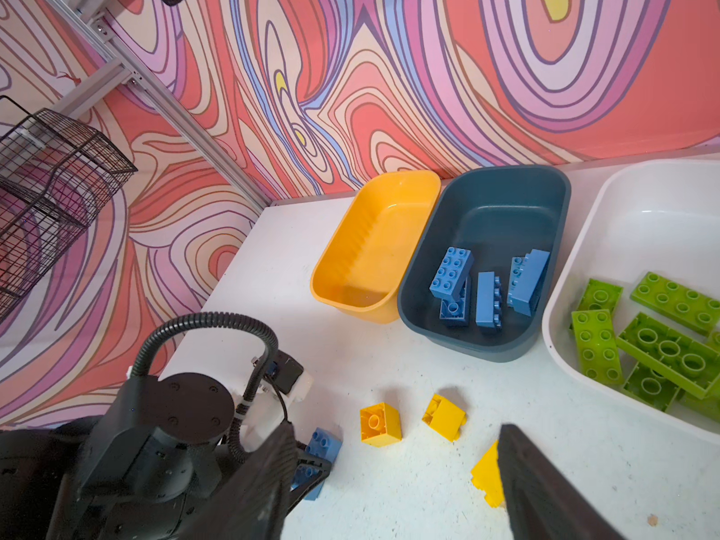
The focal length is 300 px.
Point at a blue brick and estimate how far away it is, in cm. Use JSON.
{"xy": [458, 259], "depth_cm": 38.5}
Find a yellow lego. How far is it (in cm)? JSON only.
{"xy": [380, 417], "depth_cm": 33.7}
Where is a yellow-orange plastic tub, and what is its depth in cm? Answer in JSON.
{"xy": [362, 263], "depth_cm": 53.2}
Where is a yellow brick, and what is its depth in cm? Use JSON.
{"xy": [485, 471], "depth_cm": 27.0}
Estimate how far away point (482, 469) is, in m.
0.27
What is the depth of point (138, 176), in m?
0.65
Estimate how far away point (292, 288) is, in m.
0.59
